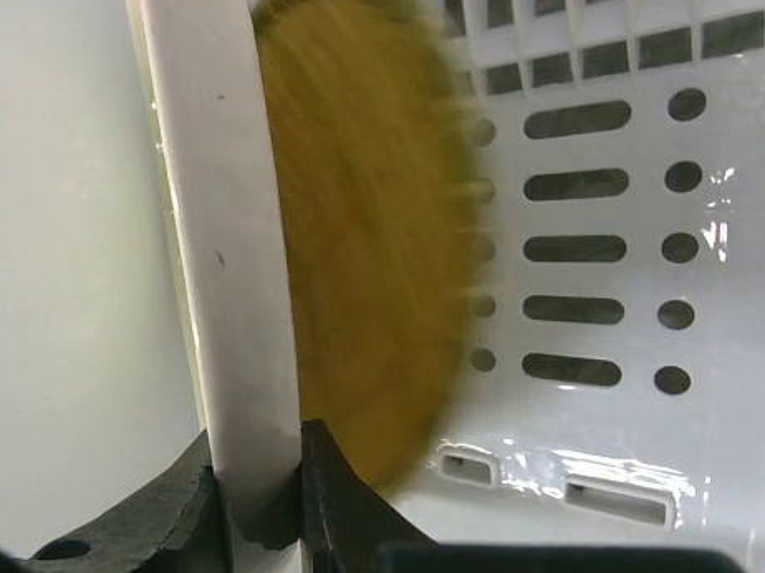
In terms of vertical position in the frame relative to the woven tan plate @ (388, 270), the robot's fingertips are further down.
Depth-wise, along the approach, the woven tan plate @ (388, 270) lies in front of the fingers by 6.9 centimeters.
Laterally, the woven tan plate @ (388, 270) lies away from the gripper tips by 3.5 centimeters right.
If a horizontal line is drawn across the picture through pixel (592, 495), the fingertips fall above it.
